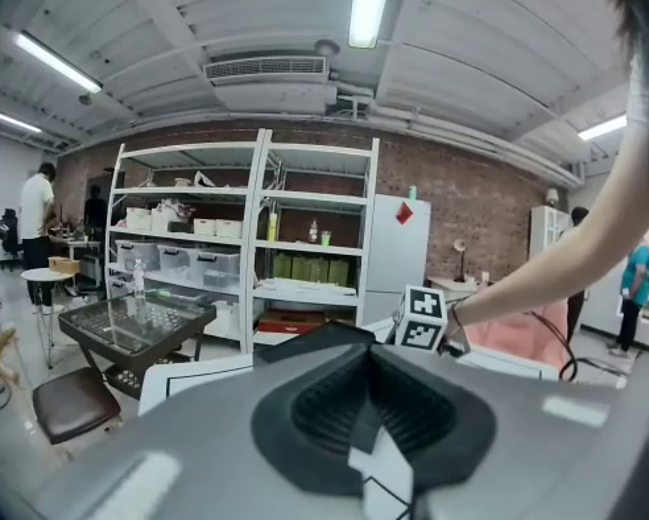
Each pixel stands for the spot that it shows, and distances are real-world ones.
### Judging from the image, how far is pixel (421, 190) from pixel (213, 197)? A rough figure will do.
2.4 meters

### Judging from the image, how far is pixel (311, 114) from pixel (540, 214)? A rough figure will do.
3.5 meters

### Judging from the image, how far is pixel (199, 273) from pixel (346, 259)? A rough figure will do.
1.4 meters

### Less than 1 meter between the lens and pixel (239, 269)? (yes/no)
no

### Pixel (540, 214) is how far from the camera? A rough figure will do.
1.8 meters

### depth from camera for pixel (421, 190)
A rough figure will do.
2.2 meters

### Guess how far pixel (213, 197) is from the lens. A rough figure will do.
2.0 meters

